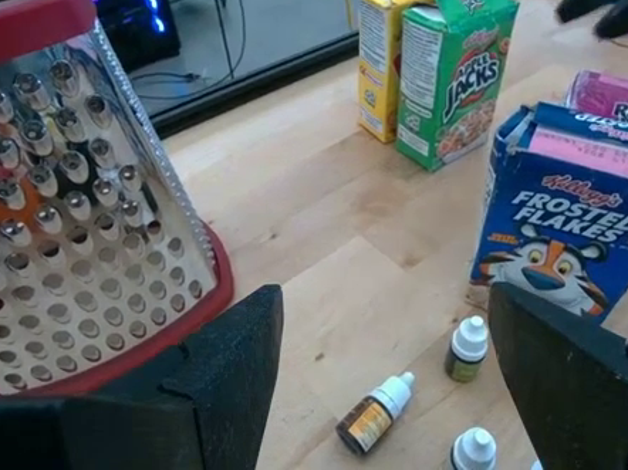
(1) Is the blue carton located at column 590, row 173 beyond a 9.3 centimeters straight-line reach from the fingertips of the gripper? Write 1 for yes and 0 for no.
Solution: 1
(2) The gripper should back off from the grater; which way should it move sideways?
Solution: right
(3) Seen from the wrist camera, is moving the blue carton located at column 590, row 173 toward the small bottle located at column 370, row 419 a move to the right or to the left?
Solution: left
